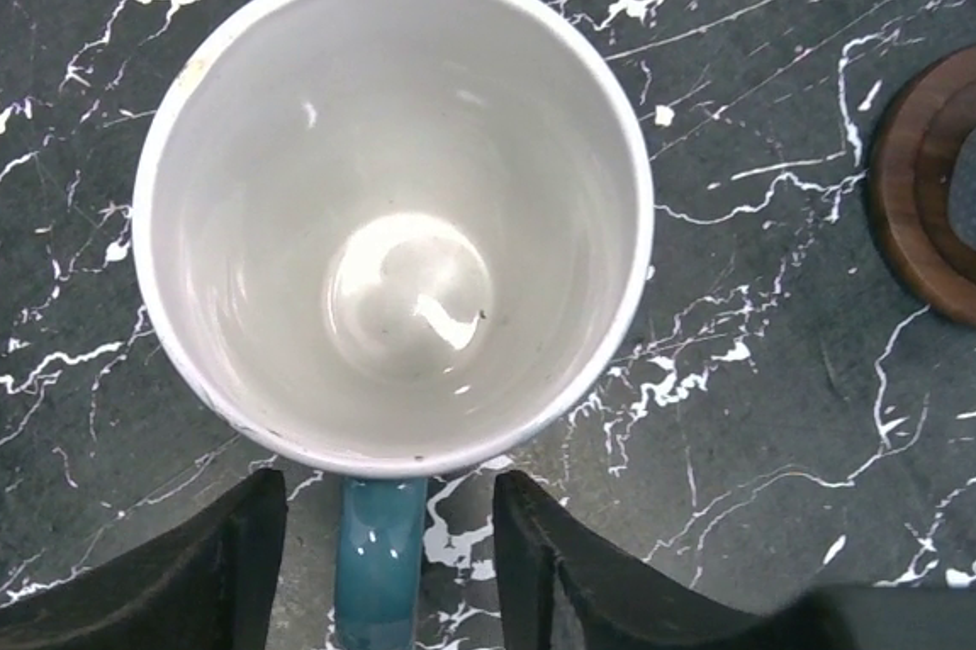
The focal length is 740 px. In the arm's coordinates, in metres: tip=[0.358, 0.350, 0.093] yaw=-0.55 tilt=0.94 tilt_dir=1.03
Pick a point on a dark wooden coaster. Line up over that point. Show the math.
Dark wooden coaster: pixel (964, 280)
Spot straight below the gripper: (385, 485)
Gap right in the picture ≈ 0.169 m
Gap up in the picture ≈ 0.055 m
Picture right, in the arm's axes = (cos(yaw), sin(yaw)) = (cos(-0.55), sin(-0.55)) = (0.853, -0.523)
Picture up, in the arm's axes = (-sin(yaw), cos(yaw)) = (0.523, 0.853)
Move = gap right × picture right + gap up × picture up = 0.169 × (0.853, -0.523) + 0.055 × (0.523, 0.853) = (0.173, -0.041) m
Goal = tip + move = (0.358, 0.350) + (0.173, -0.041) = (0.531, 0.309) m
Distance to move = √(0.173² + (-0.041)²) = 0.178 m
Lined up to begin with (within 0.02 m)? 0.178 ≥ 0.02, so no
